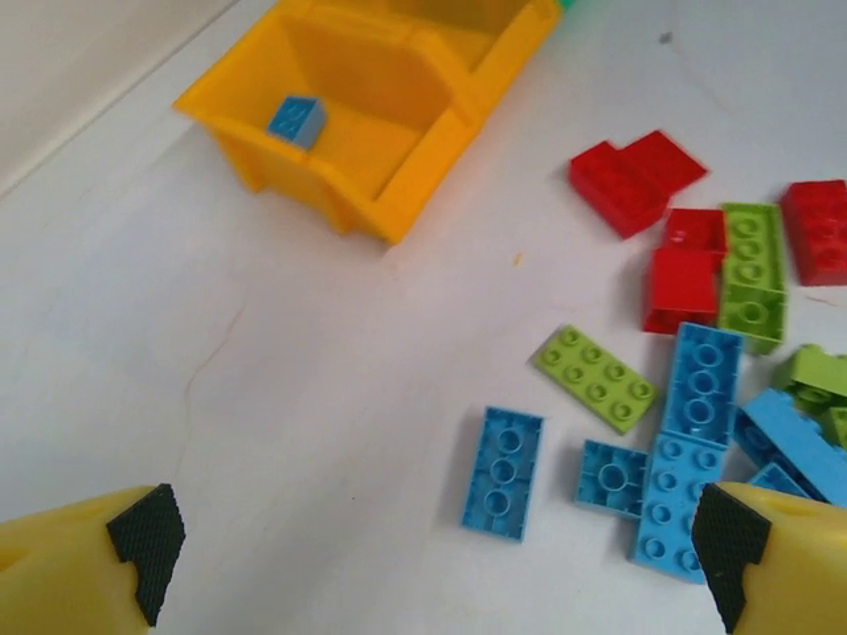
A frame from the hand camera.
### Would tapping the blue brick seen at column 613, row 470 from the right move it closer to the middle of the image?
yes

### Seen from the camera, to align the gripper with the blue brick seen at column 613, row 470, should I move the gripper right or left?
right

